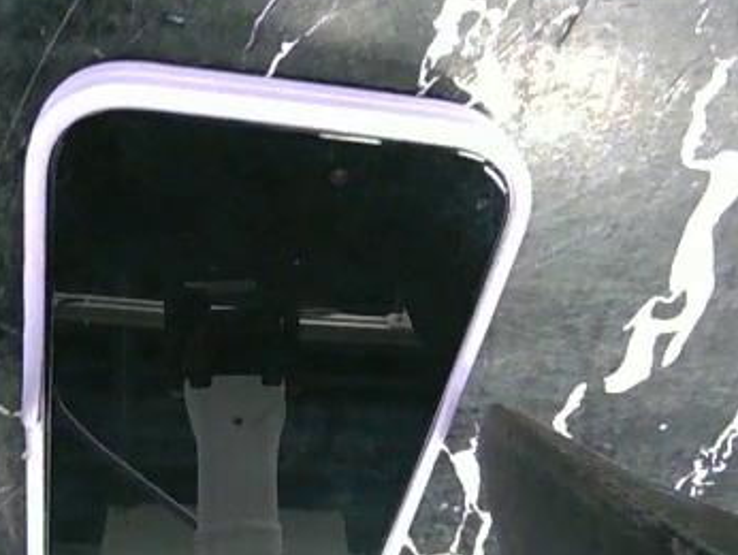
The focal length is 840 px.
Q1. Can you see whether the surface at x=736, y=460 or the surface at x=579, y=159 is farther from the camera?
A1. The surface at x=736, y=460.

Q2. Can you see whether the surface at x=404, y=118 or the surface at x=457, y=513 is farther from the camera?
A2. The surface at x=457, y=513.

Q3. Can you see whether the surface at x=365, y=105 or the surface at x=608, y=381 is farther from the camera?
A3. The surface at x=608, y=381.

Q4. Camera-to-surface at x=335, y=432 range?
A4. ~6.0 inches.

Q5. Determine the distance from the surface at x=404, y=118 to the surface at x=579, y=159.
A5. ~1.4 inches.

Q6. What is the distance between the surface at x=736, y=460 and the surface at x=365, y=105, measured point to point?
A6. ~5.0 inches.

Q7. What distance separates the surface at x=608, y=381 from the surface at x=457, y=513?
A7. ~1.8 inches.

